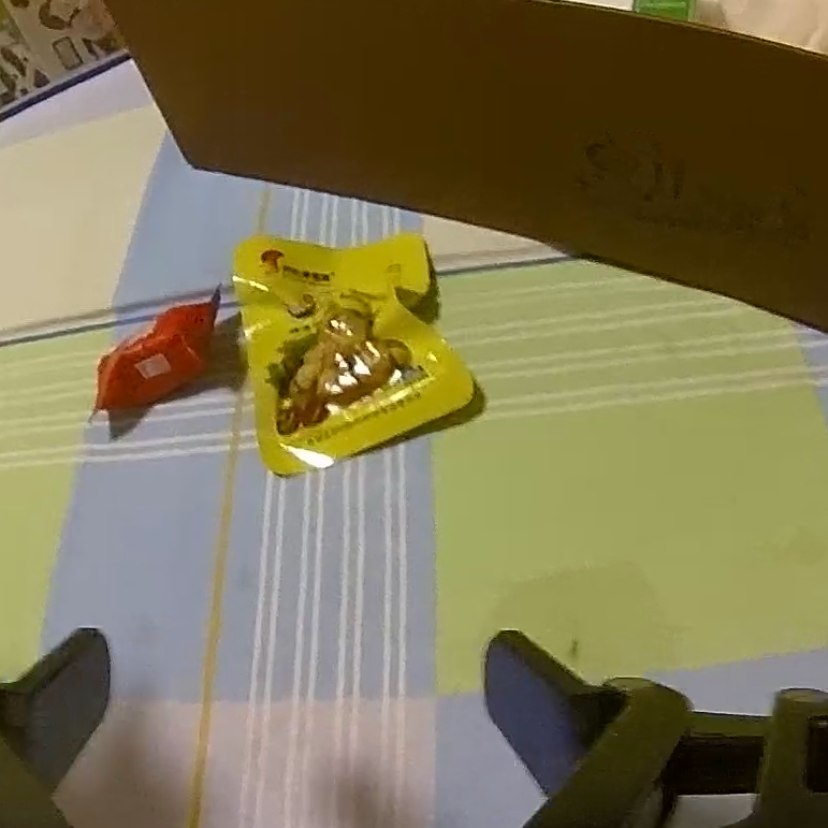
Input: how big is the red candy packet at (159,361) lengthwise
[metres] Round it. Number only.
Output: 0.06
Input: To grasp the red candy packet at (159,361), what opening width is needed, in metres? Round it. Number only.
Output: 0.03
Input: I'd like to know which is nearer the camera: the brown cardboard box at (726,162) or the red candy packet at (159,361).
Output: brown cardboard box
Input: Would a 0.05 metres slot accommodate the yellow snack packet at (350,371) widthwise? Reply YES or NO.
Output: NO
